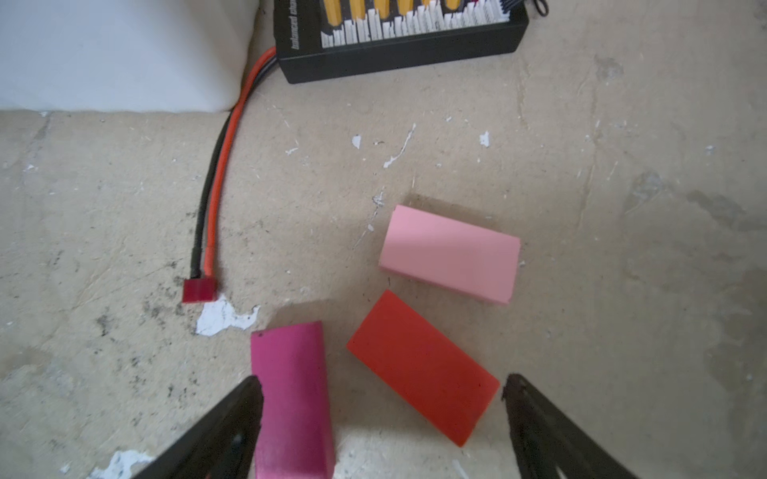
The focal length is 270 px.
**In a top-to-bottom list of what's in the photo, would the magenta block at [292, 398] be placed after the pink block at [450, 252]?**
yes

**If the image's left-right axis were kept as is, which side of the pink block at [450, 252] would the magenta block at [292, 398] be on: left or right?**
left

